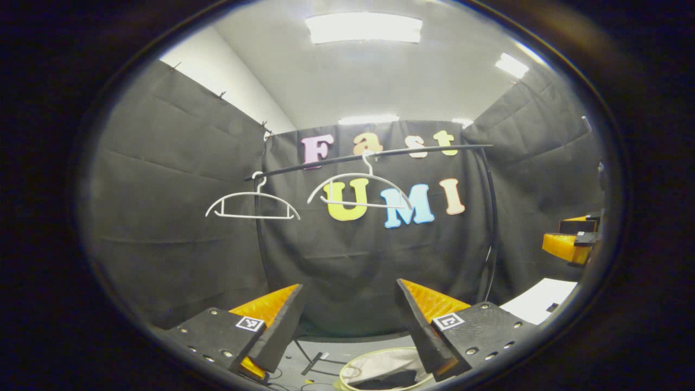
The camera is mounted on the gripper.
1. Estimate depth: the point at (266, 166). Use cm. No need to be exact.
~141 cm
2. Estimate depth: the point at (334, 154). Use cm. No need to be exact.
~139 cm
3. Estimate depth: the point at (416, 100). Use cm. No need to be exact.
~230 cm
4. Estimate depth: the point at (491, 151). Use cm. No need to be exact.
~101 cm
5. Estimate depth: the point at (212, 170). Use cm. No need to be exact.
~84 cm
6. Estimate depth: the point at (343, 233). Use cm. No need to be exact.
~111 cm
